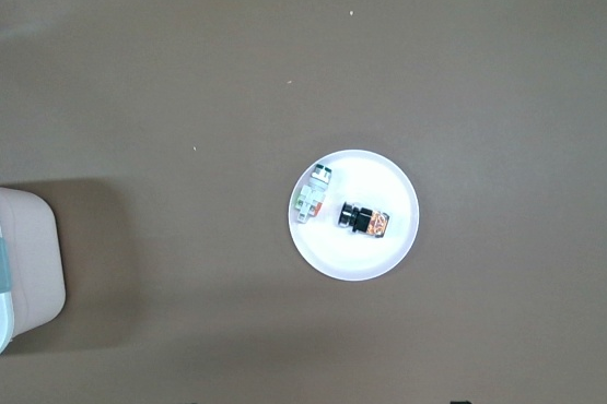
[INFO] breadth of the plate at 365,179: 18.4 cm
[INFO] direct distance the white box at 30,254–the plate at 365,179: 46.2 cm
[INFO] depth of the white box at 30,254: 55.5 cm
